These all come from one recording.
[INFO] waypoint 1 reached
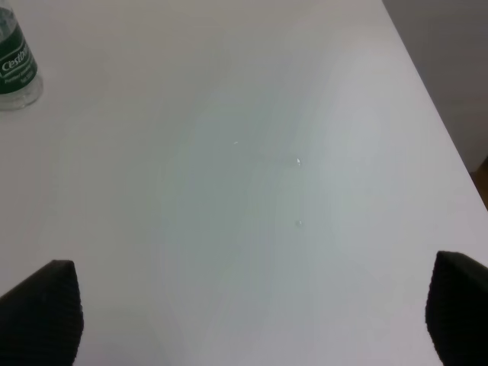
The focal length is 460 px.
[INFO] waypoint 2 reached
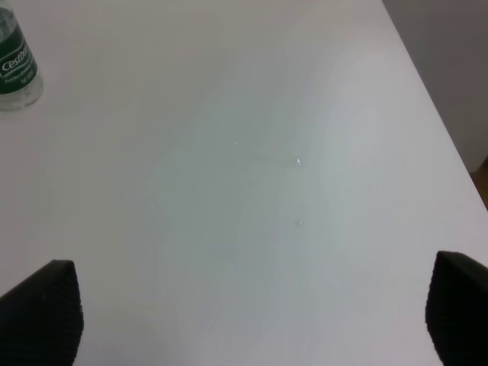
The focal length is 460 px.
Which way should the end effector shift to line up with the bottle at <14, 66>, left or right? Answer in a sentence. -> The answer is left.
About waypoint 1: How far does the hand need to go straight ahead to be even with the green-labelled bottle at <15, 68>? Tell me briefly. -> 28.2 centimetres forward.
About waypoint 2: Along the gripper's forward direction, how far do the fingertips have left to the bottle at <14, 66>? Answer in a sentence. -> I'd say 28.1 centimetres.
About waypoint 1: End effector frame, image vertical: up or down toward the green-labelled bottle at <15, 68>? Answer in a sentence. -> It's up.
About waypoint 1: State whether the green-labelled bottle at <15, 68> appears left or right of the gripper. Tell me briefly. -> Looks like left.
